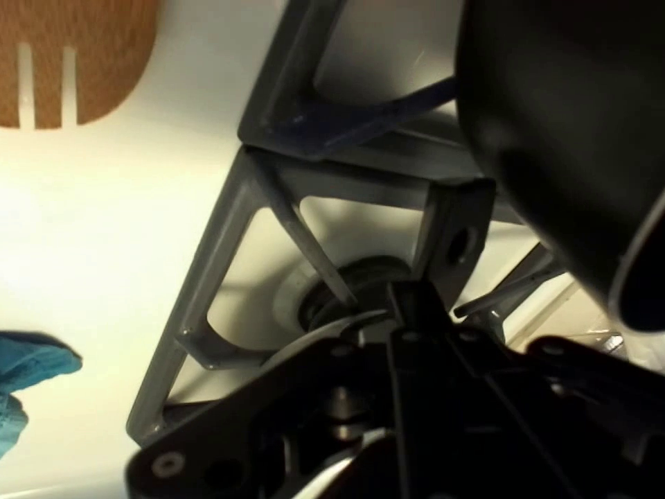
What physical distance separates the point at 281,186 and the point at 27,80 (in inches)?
3.61

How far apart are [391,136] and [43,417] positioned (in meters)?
0.234

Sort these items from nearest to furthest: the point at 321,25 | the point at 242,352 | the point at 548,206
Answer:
the point at 548,206, the point at 321,25, the point at 242,352

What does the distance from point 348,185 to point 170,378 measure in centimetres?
15.0

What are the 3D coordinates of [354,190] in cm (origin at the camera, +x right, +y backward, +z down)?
(1.0, -23.0, -2.7)

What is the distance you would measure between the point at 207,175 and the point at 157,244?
40mm

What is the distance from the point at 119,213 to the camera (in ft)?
0.639

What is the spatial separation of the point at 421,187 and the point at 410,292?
0.335ft

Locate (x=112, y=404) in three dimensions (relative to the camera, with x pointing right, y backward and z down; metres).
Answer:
(-0.126, -0.288, 0.089)

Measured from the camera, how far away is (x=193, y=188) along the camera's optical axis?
0.656 feet

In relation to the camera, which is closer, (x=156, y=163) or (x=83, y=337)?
(x=156, y=163)

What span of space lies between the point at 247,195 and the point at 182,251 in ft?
0.147

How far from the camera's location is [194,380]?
313 mm

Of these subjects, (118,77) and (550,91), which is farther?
(118,77)

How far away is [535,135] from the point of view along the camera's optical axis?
0.425 feet

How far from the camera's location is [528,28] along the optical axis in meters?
0.126

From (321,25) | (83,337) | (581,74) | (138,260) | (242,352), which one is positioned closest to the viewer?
(581,74)

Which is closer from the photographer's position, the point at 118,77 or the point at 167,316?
the point at 118,77

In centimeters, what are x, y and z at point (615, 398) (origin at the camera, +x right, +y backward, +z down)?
(5.8, -10.6, 3.1)

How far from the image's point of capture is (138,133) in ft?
0.568

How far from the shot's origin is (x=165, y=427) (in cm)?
31.2

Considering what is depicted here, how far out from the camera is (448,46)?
198 millimetres

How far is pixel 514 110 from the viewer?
5.30 inches
